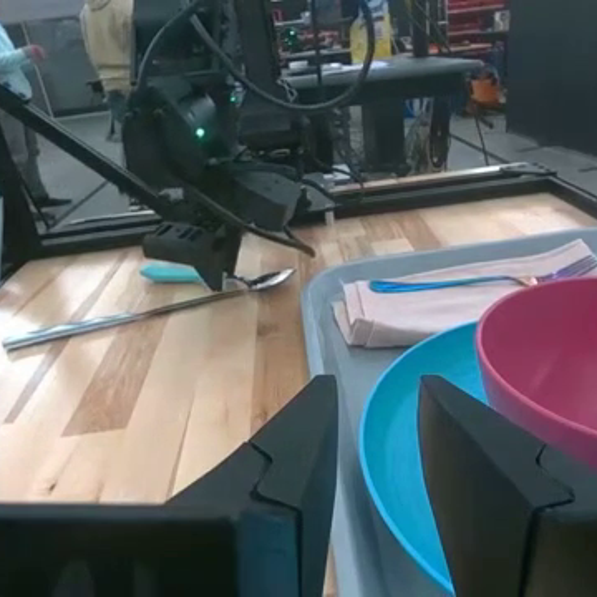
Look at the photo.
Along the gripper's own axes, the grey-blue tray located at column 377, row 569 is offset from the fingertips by 1.3 cm to the right, 14.3 cm down and 8.9 cm forward.
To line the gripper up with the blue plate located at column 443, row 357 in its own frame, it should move 6.8 cm to the right and 10.5 cm down.
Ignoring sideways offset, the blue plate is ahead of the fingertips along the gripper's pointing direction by 22.9 cm.
